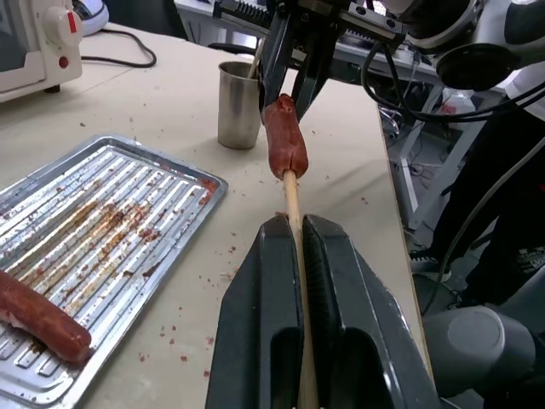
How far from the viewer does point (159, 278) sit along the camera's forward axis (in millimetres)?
225

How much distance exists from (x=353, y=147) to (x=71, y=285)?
36.8 cm

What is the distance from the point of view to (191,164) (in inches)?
13.47

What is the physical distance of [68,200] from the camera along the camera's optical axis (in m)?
0.26

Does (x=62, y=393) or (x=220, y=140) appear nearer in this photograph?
(x=62, y=393)

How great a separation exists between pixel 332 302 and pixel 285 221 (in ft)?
0.11

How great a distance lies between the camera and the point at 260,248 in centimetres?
7.6

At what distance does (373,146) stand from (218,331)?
453 mm

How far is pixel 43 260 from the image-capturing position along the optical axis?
21.9 cm

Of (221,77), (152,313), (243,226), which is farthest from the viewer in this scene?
(221,77)

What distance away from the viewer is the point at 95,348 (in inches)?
7.14

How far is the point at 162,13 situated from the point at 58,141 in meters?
0.78

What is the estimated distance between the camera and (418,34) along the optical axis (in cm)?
28.0

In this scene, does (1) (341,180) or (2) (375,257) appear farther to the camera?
(1) (341,180)

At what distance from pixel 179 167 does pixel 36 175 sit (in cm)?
11.9

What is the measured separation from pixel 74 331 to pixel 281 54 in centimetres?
18.4

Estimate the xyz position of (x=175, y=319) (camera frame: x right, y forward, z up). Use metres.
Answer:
(-0.060, 0.209, -0.071)

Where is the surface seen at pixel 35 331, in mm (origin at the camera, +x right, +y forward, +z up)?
(-125, 174, -66)

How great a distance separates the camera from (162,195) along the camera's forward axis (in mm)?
294

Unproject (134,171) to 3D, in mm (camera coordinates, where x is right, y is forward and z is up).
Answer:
(-127, 311, 34)

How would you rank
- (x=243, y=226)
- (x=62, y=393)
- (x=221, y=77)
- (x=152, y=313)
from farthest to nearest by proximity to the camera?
(x=221, y=77), (x=243, y=226), (x=152, y=313), (x=62, y=393)

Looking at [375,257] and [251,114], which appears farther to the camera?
[251,114]

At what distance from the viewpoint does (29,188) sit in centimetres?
26.3
